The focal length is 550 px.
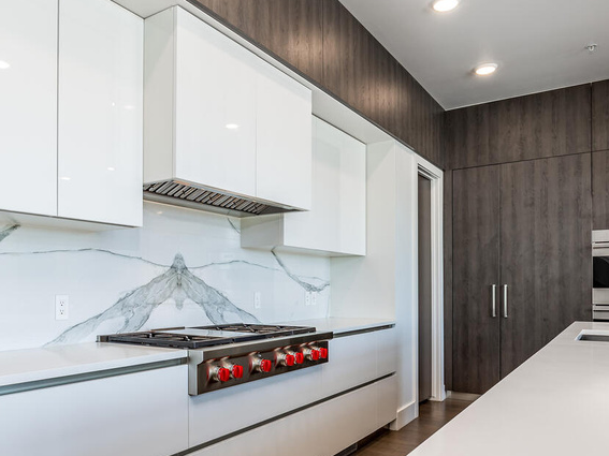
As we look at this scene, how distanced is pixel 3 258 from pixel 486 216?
14.5 feet

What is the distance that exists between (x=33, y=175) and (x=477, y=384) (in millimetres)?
4574

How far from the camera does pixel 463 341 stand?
5.32 metres

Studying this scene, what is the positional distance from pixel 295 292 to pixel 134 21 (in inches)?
86.3

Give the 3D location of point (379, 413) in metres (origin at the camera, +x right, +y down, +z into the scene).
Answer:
(0.51, 1.30, 3.85)

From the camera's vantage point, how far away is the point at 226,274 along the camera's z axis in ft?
10.4

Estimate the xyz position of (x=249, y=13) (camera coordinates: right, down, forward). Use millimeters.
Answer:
(-260, -955, 2562)

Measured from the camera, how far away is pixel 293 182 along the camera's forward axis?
3.03 metres

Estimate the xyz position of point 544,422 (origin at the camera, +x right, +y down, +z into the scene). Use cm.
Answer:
(42, 35, 102)

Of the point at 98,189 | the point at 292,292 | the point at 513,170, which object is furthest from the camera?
the point at 513,170

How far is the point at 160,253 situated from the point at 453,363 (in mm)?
3582

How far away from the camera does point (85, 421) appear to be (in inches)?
61.6

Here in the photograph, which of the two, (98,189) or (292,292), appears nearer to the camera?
(98,189)

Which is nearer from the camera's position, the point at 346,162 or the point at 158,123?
the point at 158,123

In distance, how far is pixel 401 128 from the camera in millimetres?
4438

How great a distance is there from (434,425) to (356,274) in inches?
51.1

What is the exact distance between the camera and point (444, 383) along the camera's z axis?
5272mm

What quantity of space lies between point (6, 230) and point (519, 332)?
14.6ft

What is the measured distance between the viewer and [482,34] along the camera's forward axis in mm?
4058

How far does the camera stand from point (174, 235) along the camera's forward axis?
2768mm

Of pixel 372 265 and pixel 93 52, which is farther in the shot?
pixel 372 265

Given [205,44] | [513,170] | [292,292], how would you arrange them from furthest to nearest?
1. [513,170]
2. [292,292]
3. [205,44]

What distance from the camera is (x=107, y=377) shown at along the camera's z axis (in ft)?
5.46
